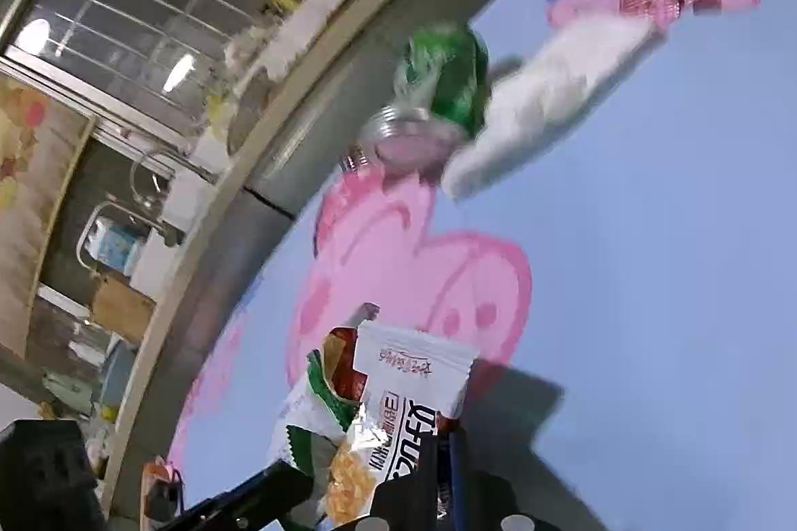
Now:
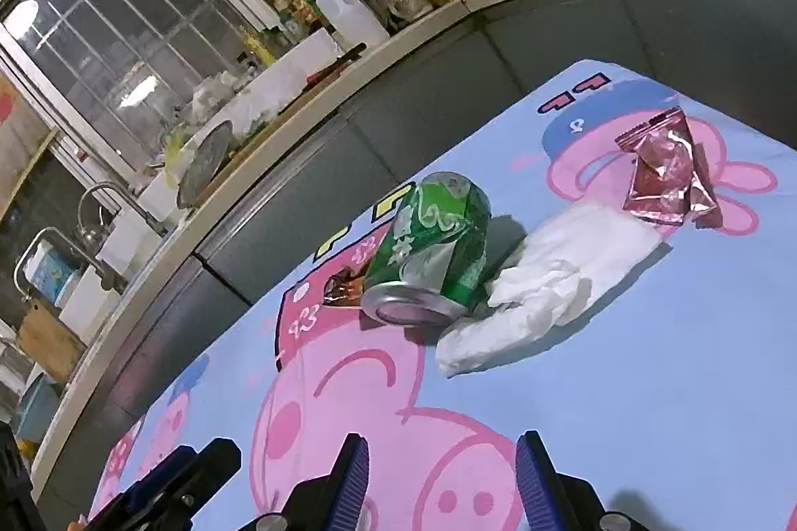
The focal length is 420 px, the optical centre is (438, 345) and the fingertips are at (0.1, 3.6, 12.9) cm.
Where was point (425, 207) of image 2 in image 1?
[417, 55]
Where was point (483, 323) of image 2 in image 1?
[480, 136]
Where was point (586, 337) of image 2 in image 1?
[589, 131]
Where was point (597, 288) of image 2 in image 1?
[591, 79]
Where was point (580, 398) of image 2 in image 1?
[585, 185]
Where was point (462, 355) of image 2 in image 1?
[461, 170]
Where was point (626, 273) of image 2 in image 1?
[620, 61]
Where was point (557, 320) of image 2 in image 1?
[551, 113]
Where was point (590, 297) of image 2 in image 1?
[585, 88]
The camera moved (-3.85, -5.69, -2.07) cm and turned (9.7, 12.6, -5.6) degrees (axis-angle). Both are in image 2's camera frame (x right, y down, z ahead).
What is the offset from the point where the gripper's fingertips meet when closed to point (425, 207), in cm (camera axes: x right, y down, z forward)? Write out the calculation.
Same point in image 1: (417, 55)
Lens distortion: noticeable, but triangulation still works here
Without the rotation = (417, 55) rotated by (-9.7, -12.6, 5.6) degrees = (352, 139)
Shift in x = 352 − 425 = -73 px
Pixels from centre = 352 − 438 = -86 px
Depth = (focal length × move right − pixels from centre × move ahead) ÷ shift = (420 × (-3.85) − (-86) × (-2.07)) ÷ (-73) = (-1617 − 178.02) ÷ (-73) = -1795.02 ÷ (-73) = 24.6 cm
Right of the camera ≈ -0.8 cm
Down from the camera ≈ -8.4 cm
Offset = (right, down, depth) − fingertips = (-0.8, -8.4, 24.6) − (0.1, 3.6, 12.9) = (-0.9, -12.0, 11.7) cm
Between the fingers? no
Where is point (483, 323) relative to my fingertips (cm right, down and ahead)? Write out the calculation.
Same point in image 1: (480, 136)
Lens distortion: too large to triangulate
Estimated depth ≈ 22.7 cm
Right of the camera = (x − centre x) × depth ÷ focal length = (483 − 438) × 22.7 ÷ 420 = 2.4 cm
Down from the camera = (y − centre y) × depth ÷ focal length = (323 − 345) × 22.7 ÷ 420 = -1.2 cm
Offset = (right, down, depth) − fingertips = (2.4, -1.2, 22.7) − (0.1, 3.6, 12.9) = (2.3, -4.8, 9.8) cm
Between the fingers? no
